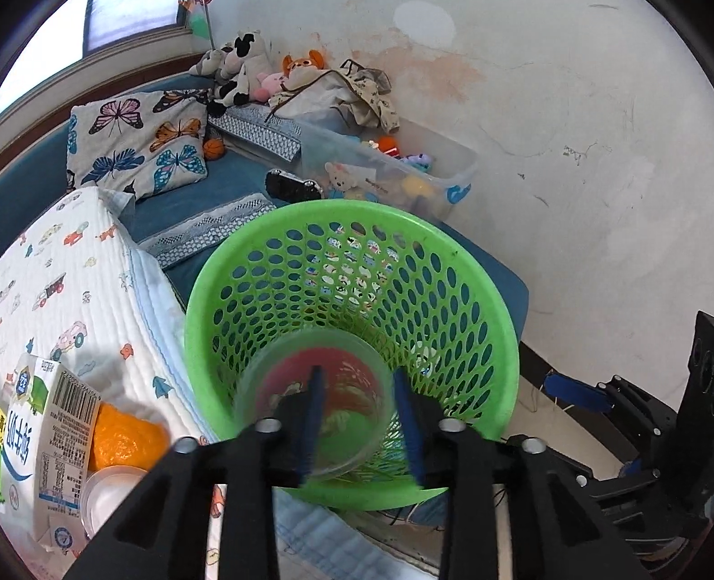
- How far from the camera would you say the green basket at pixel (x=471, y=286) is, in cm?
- 26.6 centimetres
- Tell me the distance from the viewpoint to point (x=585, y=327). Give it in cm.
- 68.4 centimetres
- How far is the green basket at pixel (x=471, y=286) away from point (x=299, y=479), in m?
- 0.250 metres
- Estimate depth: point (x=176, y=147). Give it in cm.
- 73.8 centimetres
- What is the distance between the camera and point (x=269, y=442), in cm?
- 6.9 centimetres
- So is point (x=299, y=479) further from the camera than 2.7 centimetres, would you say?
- yes
